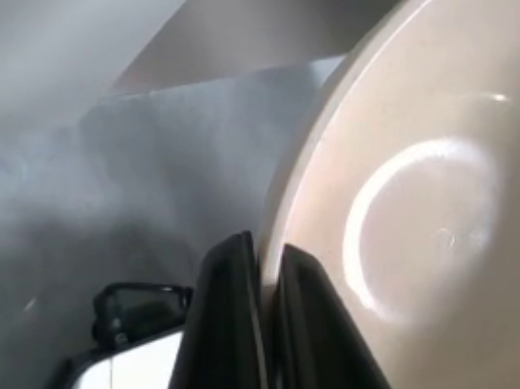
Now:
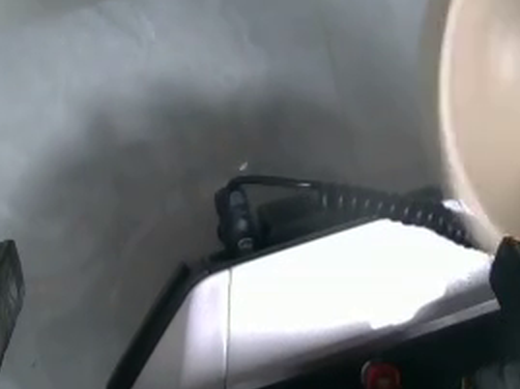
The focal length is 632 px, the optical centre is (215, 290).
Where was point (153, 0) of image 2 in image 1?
[24, 139]
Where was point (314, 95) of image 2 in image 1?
[160, 221]
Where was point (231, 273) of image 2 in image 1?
[111, 362]
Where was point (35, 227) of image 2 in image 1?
out of view
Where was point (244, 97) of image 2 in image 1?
[102, 221]
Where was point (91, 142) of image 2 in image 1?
out of view
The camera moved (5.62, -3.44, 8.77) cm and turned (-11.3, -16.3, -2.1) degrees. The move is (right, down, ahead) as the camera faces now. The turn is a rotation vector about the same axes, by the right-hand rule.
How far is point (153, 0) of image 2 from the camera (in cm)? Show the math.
Match in image 1: (24, 139)
Lens distortion: small
Without the rotation = (24, 139) rotated by (11.3, 16.3, 2.1) degrees = (211, 4)
Parallax in x = 211 − 153 = 58 px
Pixels from centre = 211 − 215 = -4 px
Depth = (focal length × move right − pixels from centre × move ahead) ÷ parallax = (632 × 5.62 − (-4) × 8.77) ÷ 58 = (3551.84 − (-35.08)) ÷ 58 = 3586.92 ÷ 58 = 61.8 cm
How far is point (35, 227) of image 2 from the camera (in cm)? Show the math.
Match in image 1: out of view, so can't triangulate
Depth ≈ 65.7 cm
